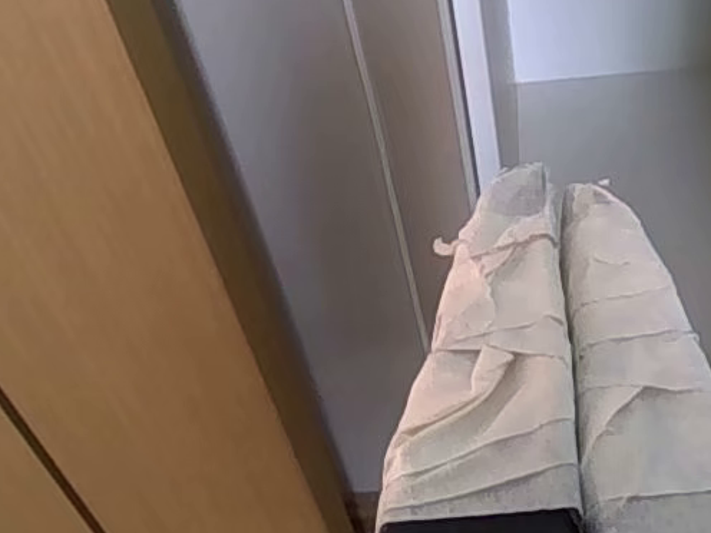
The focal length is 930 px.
Work out how far point (x=152, y=371) is from the camera's viewpoint. Measure in millimetres.
=> 586 millimeters.
Work out how far point (x=354, y=9) is from the camera's viewpoint. Measure in millimetres.
=> 526 millimeters.
Work out how far point (x=301, y=446) is from the camera's viewpoint. Measure in millimetres.
=> 655 millimeters.
Work out how far point (x=169, y=111) is from the camera's viewpoint. Measure in millimetres.
=> 475 millimeters.
Work out how far point (x=126, y=293) is from the camera's viewpoint. Measure in millimetres.
=> 540 millimeters.
Work out how far point (x=288, y=267) is from the camera's viewpoint. Measure in millimetres.
=> 667 millimeters.
Estimate how far point (x=301, y=446) lies from point (x=354, y=9) in the physical scene. Measure in millimetres.
=> 301 millimeters.
